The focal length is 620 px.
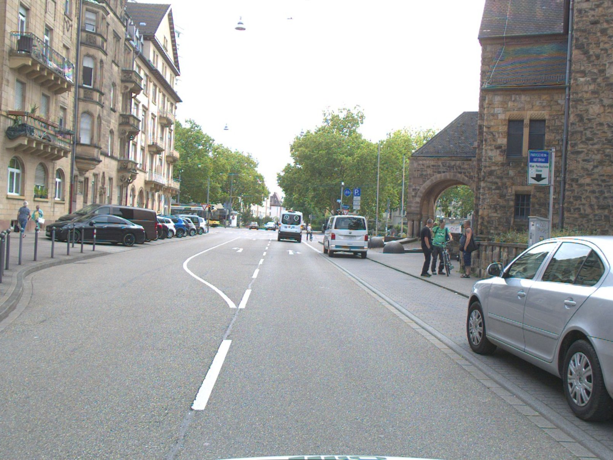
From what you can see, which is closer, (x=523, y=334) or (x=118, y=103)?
(x=523, y=334)

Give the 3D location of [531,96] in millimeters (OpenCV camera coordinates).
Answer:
(8857, -4988, 24290)

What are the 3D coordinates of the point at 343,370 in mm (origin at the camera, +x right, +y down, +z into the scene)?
(396, 1411, 6542)

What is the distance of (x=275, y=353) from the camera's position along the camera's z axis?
7124mm

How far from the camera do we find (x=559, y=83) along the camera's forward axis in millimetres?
23776

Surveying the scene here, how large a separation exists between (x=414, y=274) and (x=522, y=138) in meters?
8.46

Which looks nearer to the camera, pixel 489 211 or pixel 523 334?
pixel 523 334

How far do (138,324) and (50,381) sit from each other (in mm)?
3199

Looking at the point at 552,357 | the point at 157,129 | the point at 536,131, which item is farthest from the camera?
the point at 157,129

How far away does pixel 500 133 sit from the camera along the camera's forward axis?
24711 millimetres

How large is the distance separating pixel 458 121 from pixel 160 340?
151 feet

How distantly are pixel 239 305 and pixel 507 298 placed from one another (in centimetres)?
555

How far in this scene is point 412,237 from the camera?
159 ft

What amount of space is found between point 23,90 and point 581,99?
1033 inches

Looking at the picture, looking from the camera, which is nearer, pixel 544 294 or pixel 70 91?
pixel 544 294

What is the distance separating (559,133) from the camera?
23.9 metres

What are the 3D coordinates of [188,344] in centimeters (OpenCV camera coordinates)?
(-143, 133, 751)

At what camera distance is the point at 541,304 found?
598 cm

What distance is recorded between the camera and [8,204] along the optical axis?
98.8ft

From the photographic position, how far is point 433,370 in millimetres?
6567

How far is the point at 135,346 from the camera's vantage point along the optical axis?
7.29 meters

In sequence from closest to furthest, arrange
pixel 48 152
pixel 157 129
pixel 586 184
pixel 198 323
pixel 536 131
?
pixel 198 323 → pixel 586 184 → pixel 536 131 → pixel 48 152 → pixel 157 129

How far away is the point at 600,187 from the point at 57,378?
20016 millimetres
